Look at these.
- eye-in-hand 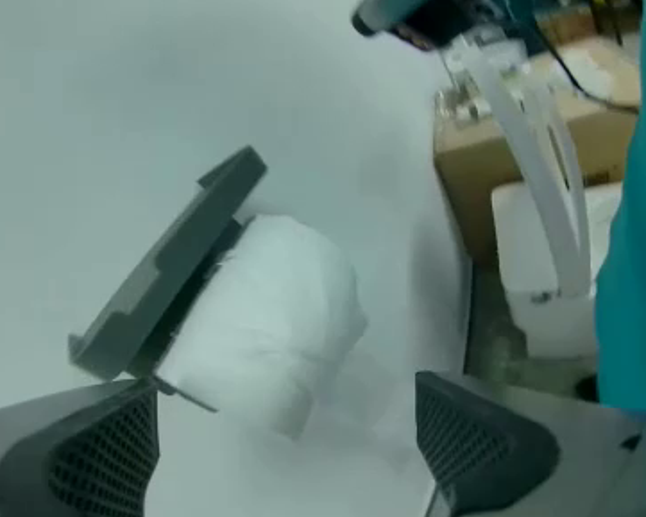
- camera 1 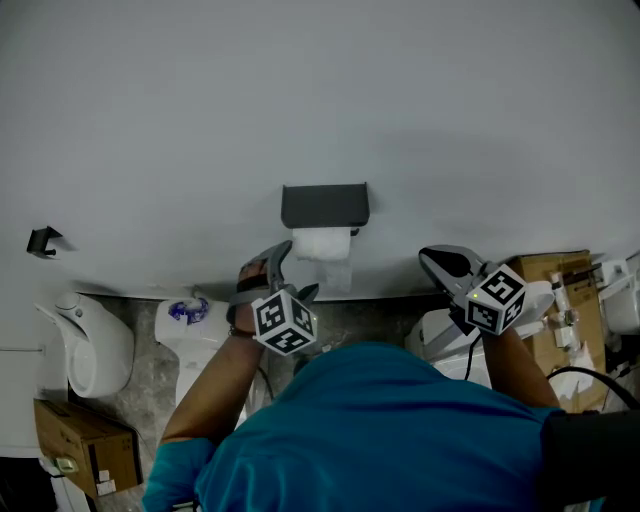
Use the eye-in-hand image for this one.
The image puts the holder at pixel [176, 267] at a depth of 124 millimeters.
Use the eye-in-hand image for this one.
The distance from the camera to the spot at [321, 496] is 301 millimeters.
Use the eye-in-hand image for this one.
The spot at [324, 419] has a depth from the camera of 313 millimeters.
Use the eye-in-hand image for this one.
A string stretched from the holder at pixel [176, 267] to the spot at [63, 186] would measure 125 millimeters.
